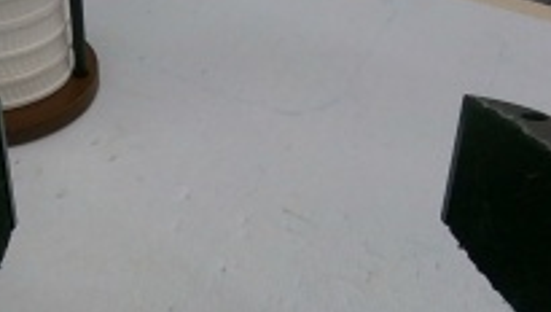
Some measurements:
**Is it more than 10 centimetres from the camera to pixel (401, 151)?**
Yes.

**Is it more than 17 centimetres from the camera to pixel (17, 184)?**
Yes.

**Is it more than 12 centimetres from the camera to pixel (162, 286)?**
Yes.

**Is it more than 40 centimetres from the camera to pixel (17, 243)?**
No.

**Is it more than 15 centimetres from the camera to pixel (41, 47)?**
Yes.

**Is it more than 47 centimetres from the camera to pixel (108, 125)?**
No.

